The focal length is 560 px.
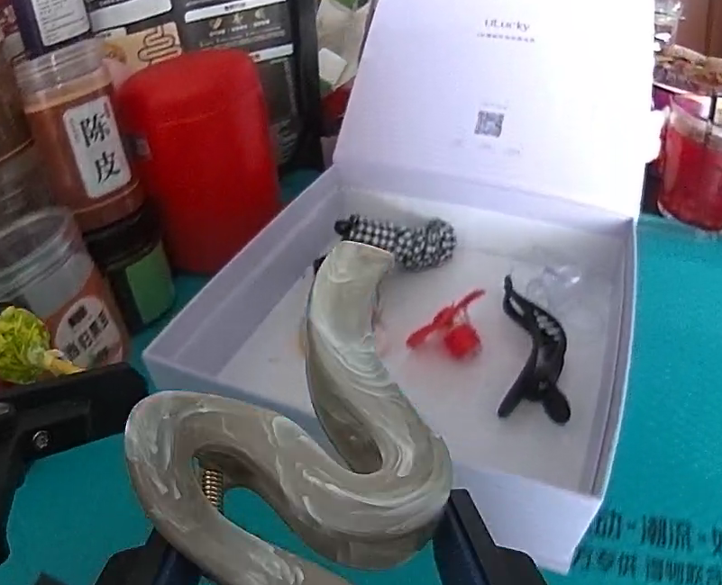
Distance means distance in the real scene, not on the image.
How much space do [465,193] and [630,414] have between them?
0.608ft

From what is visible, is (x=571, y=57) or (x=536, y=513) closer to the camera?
(x=536, y=513)

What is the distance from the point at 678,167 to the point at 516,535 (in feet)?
1.181

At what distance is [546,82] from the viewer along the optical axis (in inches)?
14.27

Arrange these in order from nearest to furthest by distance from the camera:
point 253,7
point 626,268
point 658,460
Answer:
point 658,460 < point 626,268 < point 253,7

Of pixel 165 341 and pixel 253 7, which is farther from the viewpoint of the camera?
pixel 253 7

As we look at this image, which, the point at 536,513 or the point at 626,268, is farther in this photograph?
the point at 626,268

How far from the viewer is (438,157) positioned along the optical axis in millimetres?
383

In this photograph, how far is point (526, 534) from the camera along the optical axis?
20.9 centimetres

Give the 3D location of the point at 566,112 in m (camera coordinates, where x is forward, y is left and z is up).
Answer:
(0.355, -0.143, 0.127)

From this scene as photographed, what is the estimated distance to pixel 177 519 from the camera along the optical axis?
9.0 cm

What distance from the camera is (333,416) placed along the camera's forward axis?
0.112m

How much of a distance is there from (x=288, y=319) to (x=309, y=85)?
0.241 m

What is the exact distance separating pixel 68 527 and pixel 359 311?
22.4cm

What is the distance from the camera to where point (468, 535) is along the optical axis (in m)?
0.092

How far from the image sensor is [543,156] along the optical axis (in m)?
0.357

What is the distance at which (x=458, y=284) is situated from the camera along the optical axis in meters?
0.374

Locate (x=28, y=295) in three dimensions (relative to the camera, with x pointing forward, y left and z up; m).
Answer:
(0.247, 0.169, 0.002)

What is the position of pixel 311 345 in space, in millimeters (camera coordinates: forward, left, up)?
(120, 11, -11)

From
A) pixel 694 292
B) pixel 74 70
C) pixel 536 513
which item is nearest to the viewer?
pixel 536 513

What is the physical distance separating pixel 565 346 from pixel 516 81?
0.647ft

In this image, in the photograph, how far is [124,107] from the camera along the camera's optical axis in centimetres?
33.4

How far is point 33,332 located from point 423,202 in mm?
291
